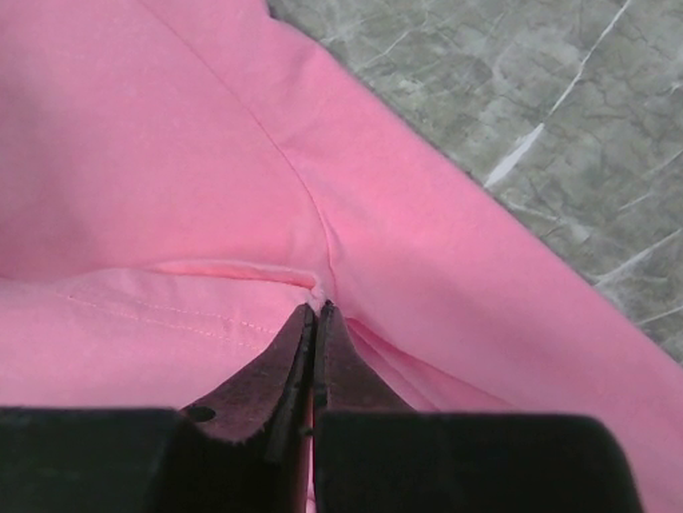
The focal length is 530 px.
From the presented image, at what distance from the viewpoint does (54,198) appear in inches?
8.88

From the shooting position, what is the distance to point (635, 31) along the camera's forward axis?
0.205m

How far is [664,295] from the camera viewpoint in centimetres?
20.3

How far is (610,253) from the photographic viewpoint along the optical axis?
206mm

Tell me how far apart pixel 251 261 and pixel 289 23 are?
0.333 feet

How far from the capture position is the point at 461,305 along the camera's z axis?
202mm

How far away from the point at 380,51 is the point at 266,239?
91 mm

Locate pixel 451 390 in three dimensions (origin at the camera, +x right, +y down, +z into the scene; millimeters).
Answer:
(42, 51, 201)

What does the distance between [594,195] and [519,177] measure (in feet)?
0.097

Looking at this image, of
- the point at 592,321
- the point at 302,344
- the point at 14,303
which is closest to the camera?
the point at 302,344

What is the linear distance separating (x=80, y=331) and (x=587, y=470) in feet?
0.739

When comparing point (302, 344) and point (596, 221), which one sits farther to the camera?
point (596, 221)

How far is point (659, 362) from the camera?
195 mm

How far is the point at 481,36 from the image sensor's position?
0.212 m

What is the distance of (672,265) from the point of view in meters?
0.203

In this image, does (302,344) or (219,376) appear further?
(219,376)

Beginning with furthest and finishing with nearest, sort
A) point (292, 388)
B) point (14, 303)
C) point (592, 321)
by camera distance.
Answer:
1. point (14, 303)
2. point (592, 321)
3. point (292, 388)

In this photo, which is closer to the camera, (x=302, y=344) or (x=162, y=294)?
(x=302, y=344)

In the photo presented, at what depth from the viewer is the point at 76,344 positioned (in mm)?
219

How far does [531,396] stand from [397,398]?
0.131m

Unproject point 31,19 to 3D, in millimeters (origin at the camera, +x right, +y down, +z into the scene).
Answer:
(-135, -103, 224)

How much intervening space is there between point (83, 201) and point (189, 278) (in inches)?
2.43

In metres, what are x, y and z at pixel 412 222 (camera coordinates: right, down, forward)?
(0.028, -0.013, 0.206)
